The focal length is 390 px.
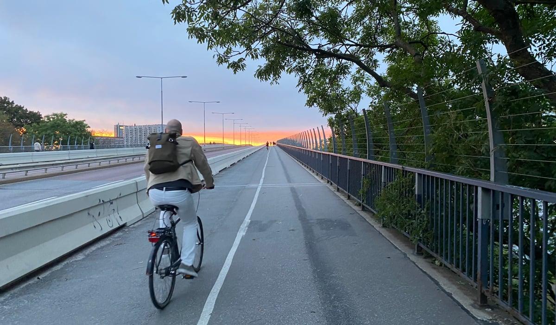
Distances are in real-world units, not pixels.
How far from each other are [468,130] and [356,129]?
7086 millimetres

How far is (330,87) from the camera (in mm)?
13055

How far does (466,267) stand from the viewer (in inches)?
166

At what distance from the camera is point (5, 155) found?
73.5 feet

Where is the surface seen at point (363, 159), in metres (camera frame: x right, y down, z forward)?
(2.09, -0.09, 9.52)

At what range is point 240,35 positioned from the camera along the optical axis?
378 inches

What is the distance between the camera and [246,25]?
384 inches

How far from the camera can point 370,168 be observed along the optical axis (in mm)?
8789

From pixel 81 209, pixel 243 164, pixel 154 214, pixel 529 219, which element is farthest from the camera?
pixel 243 164

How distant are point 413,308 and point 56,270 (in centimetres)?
458

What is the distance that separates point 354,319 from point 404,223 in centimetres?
266

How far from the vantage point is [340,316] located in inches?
149

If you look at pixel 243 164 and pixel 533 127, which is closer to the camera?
pixel 533 127

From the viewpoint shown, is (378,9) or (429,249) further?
(378,9)

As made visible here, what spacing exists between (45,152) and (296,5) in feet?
78.6

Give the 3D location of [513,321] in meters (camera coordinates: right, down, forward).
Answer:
(2.15, 1.45, 3.54)

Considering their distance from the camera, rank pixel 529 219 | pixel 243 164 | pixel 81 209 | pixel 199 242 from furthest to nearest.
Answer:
pixel 243 164 → pixel 81 209 → pixel 199 242 → pixel 529 219

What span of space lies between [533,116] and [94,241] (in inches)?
267

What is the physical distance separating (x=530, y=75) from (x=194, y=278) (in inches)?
206

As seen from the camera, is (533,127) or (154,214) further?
(154,214)

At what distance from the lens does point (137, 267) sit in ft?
17.7

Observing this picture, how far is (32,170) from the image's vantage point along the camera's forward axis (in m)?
20.7

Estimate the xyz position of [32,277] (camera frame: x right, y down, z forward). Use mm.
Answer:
(-3148, 1472, 4973)
